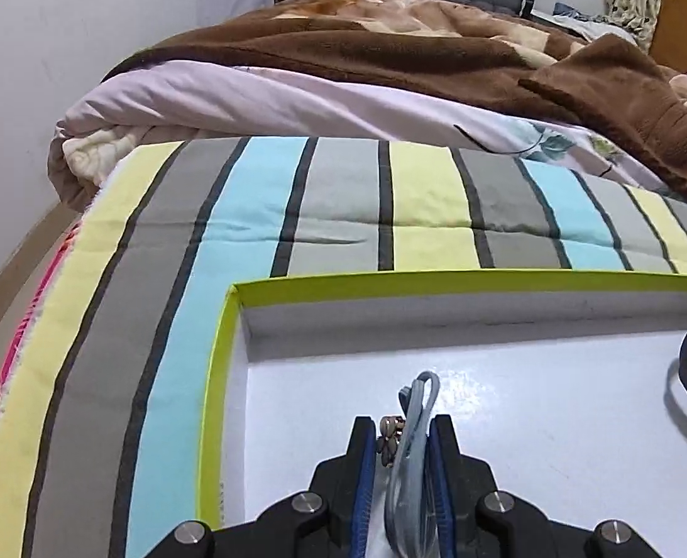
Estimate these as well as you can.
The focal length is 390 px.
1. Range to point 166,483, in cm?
That's 11.8 centimetres.
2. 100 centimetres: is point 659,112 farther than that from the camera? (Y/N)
N
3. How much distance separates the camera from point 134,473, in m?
Estimated at 0.119 metres.
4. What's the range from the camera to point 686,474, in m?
0.105 metres, roughly.
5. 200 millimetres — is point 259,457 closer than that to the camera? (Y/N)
Y
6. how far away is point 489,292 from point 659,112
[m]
They're about 0.549 metres apart.
